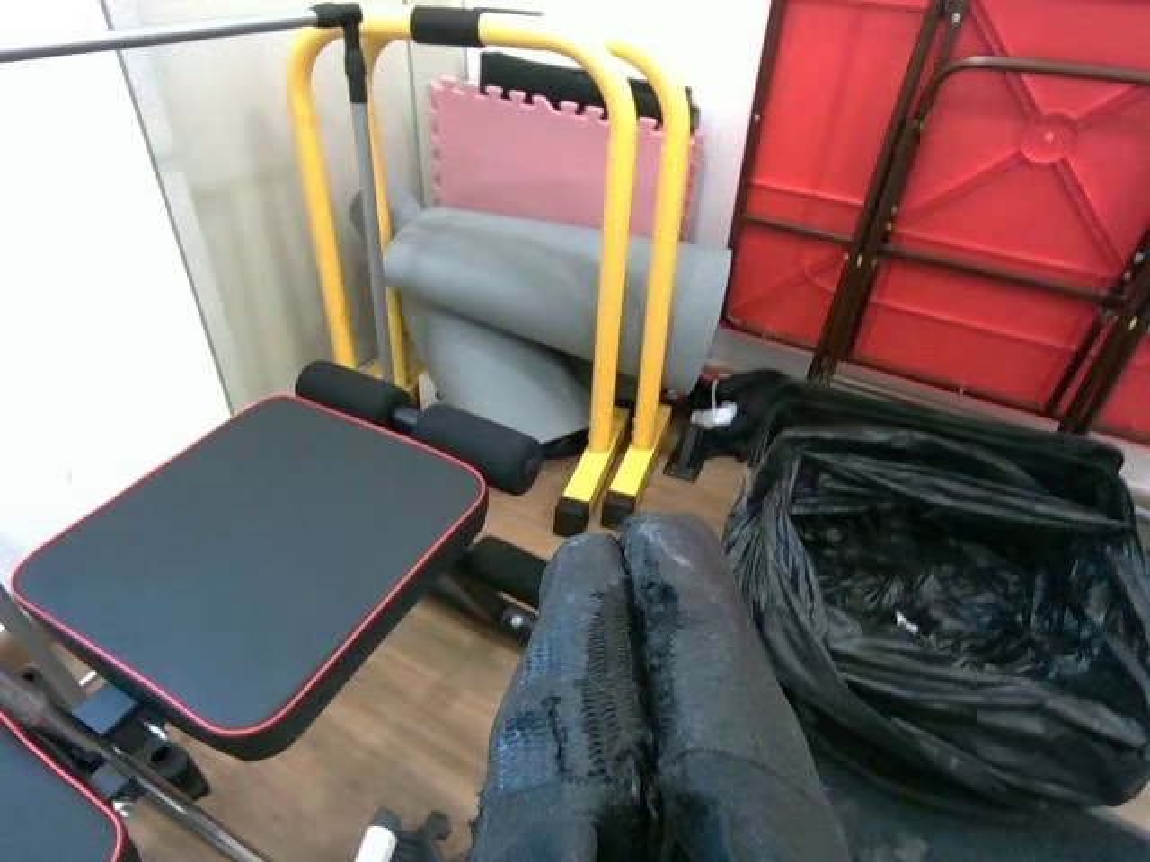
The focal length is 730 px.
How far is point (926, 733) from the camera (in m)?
0.81
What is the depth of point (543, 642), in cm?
7.3
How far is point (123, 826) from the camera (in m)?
0.46
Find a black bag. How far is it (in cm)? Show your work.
Location: (940, 570)
Endpoints: (909, 790), (985, 424)
Size in the image = √((985 − 909)² + (790 − 424)²) = 374 px
True size ≈ 47.7 cm
Depth = focal length × true size / size in the image = 730 × 47.7 / 374 = 93.1 cm
